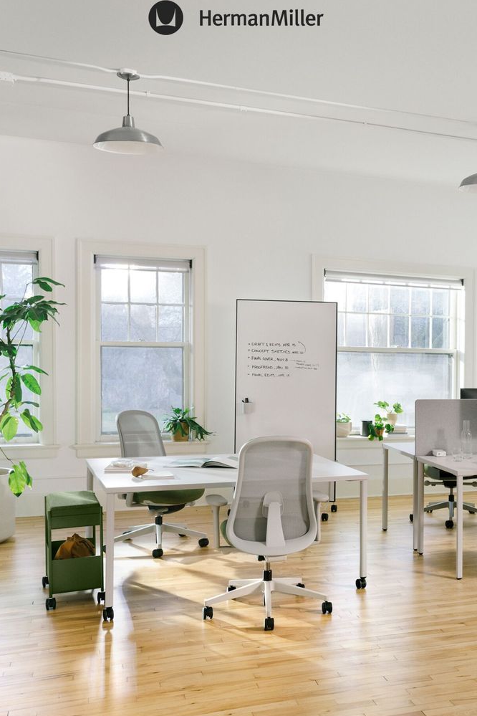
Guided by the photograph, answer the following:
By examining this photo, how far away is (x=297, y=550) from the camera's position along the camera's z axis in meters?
3.35

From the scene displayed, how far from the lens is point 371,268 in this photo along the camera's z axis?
22.3 feet

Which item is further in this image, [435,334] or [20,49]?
[435,334]

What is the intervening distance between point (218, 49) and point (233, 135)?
176cm

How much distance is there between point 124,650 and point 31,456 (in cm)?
284

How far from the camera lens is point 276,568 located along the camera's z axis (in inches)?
170

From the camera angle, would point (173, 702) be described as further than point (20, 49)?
No

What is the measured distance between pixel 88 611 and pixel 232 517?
1.01 m

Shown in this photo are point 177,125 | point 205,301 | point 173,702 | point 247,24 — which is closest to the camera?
point 173,702

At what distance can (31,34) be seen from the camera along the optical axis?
11.6 ft

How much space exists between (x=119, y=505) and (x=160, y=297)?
1887 millimetres

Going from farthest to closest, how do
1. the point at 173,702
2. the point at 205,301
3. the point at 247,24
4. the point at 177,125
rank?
1. the point at 205,301
2. the point at 177,125
3. the point at 247,24
4. the point at 173,702

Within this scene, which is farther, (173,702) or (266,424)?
(266,424)

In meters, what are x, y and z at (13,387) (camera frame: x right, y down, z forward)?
(-1.63, 0.21, 4.85)

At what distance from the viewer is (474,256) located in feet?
23.7

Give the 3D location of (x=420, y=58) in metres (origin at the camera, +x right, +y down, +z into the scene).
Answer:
(1.04, -1.72, 3.84)

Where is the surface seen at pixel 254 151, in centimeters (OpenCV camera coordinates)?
(14, -183, 593)

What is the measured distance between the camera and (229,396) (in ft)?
20.7

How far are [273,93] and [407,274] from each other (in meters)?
3.12

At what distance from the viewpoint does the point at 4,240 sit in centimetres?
557

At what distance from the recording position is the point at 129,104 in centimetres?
474

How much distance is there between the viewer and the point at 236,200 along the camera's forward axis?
629 cm

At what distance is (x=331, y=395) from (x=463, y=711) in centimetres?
359
